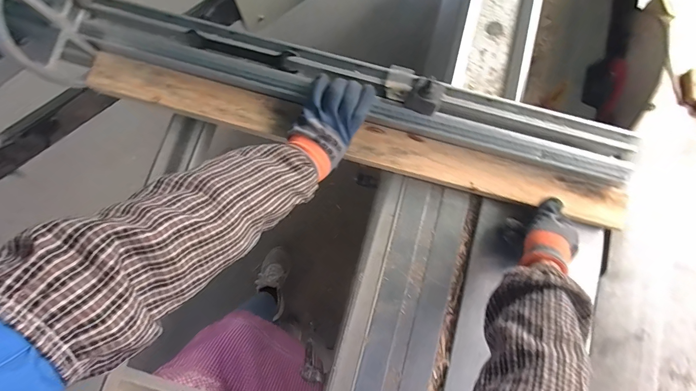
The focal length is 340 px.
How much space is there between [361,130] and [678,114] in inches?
21.38

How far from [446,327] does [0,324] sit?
1.565 feet

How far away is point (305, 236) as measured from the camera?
4.289ft

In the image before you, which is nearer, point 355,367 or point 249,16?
point 355,367

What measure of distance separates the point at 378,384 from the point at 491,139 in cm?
39.1

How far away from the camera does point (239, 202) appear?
1.156 ft

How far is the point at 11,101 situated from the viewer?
830 millimetres

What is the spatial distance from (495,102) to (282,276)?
936 mm

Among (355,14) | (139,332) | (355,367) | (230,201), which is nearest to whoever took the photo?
(139,332)

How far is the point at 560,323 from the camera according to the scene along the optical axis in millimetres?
349

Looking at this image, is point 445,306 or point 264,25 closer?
point 445,306

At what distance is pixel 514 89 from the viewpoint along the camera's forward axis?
665 mm

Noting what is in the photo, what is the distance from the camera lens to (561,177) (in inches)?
20.32

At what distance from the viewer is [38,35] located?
574 mm

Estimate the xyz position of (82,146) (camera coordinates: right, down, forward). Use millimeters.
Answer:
(-819, -151, 1053)

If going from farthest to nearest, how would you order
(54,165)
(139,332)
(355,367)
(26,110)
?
(54,165)
(26,110)
(355,367)
(139,332)

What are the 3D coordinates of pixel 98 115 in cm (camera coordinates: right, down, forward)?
(-73.6, -23.5, 100.5)

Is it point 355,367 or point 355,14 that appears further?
point 355,14

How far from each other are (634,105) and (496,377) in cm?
50.1

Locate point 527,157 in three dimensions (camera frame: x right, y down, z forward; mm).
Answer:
(265, -56, 504)

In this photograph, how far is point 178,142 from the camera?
0.54 metres

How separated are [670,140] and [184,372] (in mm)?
949

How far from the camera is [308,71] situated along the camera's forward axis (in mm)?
518
